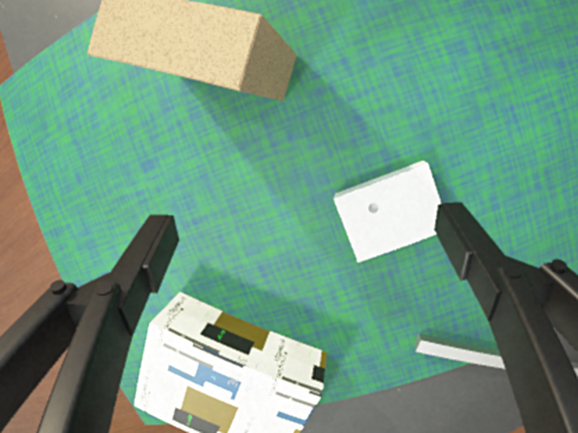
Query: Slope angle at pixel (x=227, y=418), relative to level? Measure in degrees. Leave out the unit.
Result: 0
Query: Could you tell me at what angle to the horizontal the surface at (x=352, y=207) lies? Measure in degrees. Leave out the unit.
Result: 0
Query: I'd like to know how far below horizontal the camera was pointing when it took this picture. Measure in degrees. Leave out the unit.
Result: 73
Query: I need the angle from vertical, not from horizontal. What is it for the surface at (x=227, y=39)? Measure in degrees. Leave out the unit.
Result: 90
